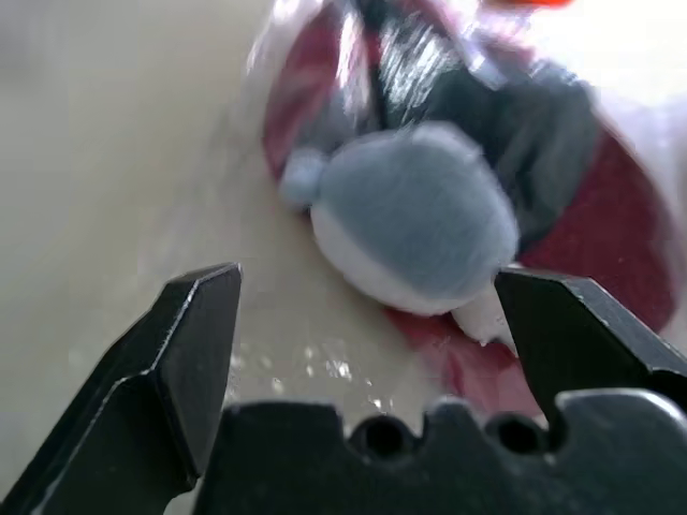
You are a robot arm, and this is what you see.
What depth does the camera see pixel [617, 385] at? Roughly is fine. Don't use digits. Six centimetres.
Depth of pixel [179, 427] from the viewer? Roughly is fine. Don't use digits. Six centimetres.
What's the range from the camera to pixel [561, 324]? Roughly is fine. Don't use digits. Seven centimetres.
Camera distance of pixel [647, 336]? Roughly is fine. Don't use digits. Six centimetres.
